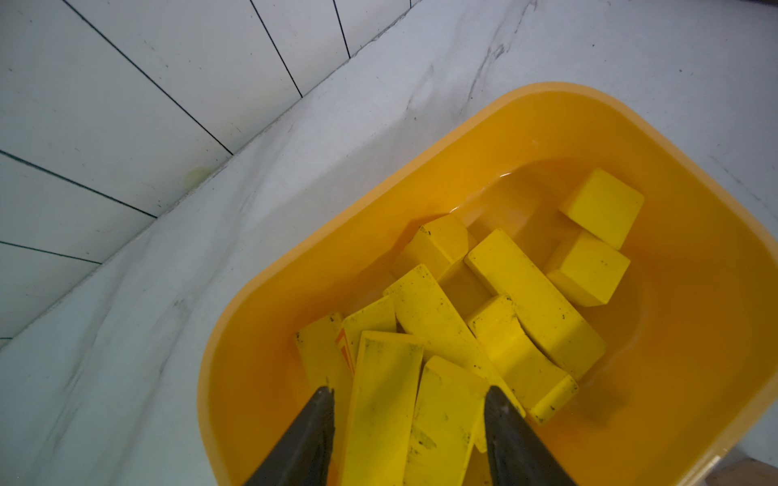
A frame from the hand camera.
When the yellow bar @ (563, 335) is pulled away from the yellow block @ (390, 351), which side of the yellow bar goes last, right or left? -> left
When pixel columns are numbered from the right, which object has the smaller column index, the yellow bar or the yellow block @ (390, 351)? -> the yellow bar
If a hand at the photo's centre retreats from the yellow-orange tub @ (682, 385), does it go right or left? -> left
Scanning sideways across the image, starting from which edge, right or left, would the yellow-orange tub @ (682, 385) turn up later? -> left
